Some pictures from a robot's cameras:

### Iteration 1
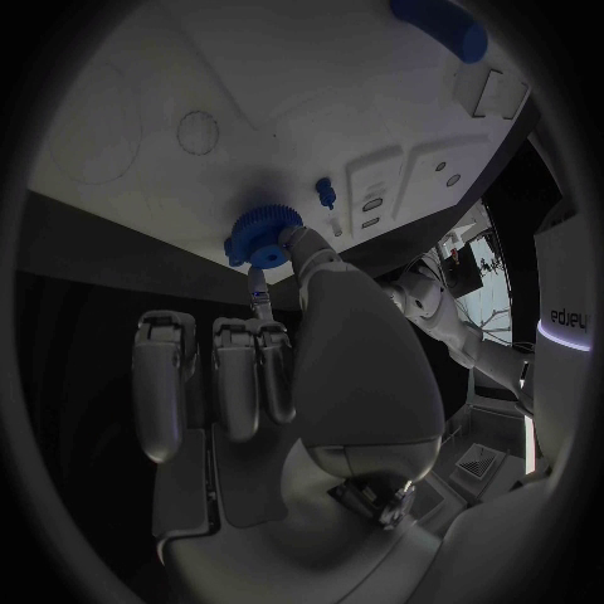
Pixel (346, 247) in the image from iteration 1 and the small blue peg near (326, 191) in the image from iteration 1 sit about 16.3 cm from each other.

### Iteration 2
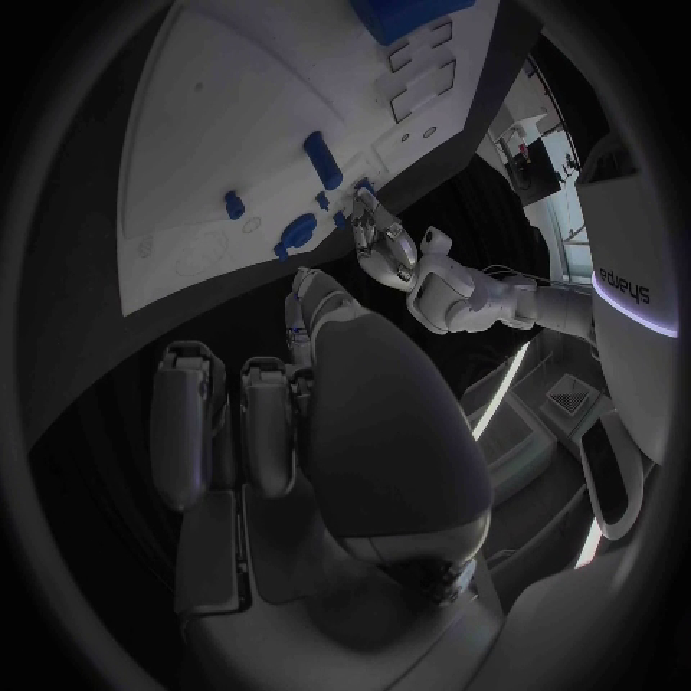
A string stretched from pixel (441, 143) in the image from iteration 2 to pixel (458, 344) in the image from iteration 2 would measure 110.4 cm.
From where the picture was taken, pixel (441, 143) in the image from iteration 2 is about 24.5 cm away.

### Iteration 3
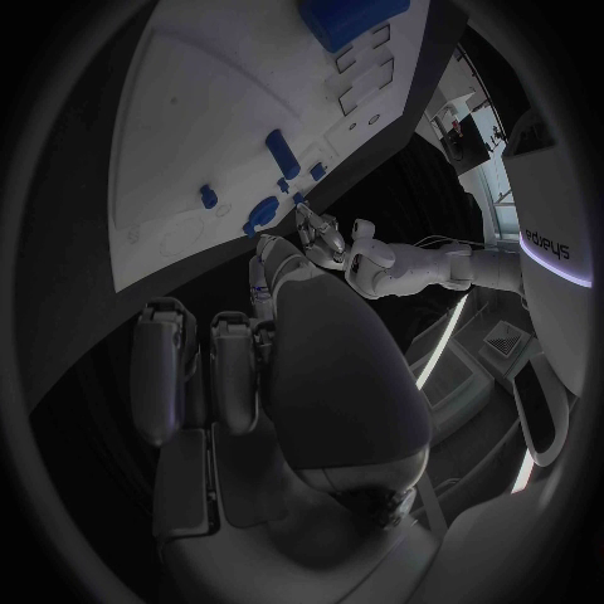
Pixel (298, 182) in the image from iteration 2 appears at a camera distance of 15.7 cm.
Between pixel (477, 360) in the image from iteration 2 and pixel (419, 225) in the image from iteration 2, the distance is 83.1 cm.
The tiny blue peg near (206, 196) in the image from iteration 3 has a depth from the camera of 12.3 cm.
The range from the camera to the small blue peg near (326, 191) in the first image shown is 12.8 cm.
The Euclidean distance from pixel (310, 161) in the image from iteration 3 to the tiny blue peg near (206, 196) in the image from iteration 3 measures 18.0 cm.
